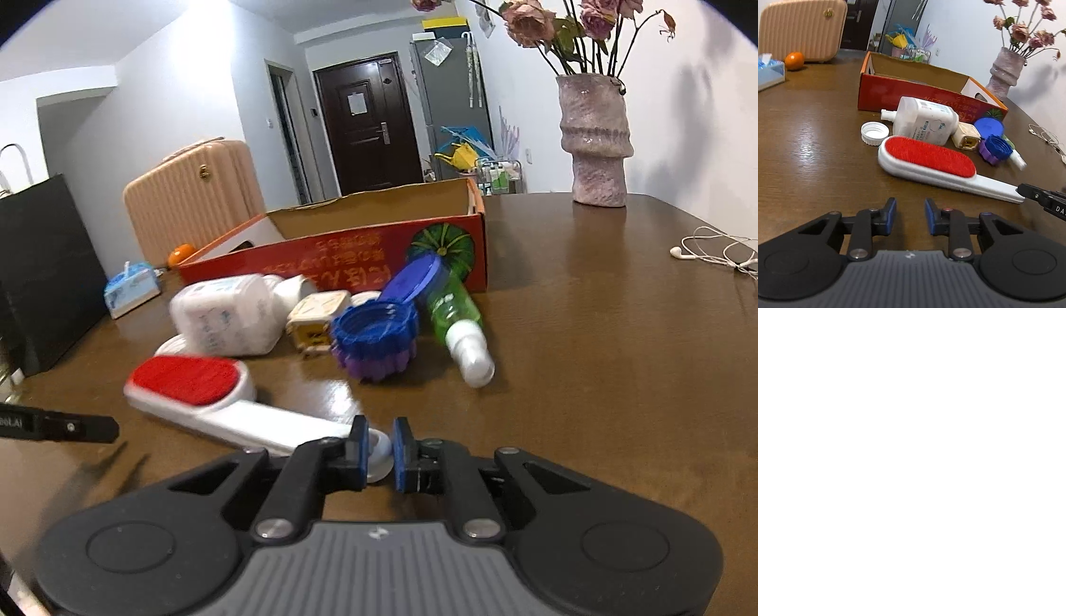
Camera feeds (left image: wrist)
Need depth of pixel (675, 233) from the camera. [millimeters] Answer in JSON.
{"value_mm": 355}
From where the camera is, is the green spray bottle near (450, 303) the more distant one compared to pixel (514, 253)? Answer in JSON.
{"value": false}
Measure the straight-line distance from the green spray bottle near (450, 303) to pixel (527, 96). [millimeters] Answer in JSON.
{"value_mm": 1752}
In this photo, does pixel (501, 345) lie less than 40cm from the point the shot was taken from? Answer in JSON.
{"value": true}
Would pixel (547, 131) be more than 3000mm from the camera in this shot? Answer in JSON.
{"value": false}
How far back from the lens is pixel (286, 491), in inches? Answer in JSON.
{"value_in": 2.7}
